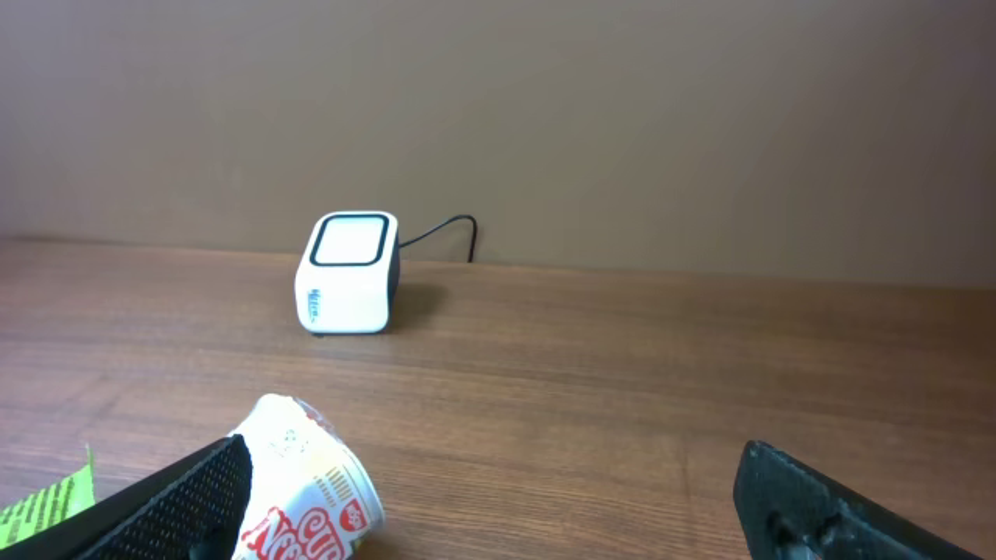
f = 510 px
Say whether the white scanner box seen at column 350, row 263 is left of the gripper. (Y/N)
Y.
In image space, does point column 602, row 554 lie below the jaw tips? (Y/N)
Y.
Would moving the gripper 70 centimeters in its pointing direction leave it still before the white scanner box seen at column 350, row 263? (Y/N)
N.
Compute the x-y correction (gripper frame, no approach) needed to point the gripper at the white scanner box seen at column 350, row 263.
Left 14.1 centimeters / down 11.9 centimeters.
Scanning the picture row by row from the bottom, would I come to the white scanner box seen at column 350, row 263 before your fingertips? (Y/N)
N.
